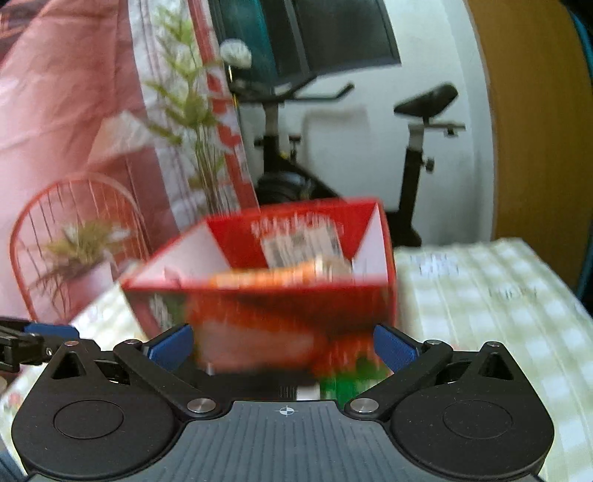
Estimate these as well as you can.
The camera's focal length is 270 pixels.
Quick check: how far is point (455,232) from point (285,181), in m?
0.812

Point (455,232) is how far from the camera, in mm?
1107

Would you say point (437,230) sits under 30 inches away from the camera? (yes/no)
No.

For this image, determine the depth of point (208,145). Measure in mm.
898

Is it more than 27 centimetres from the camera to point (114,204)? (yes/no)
Yes.

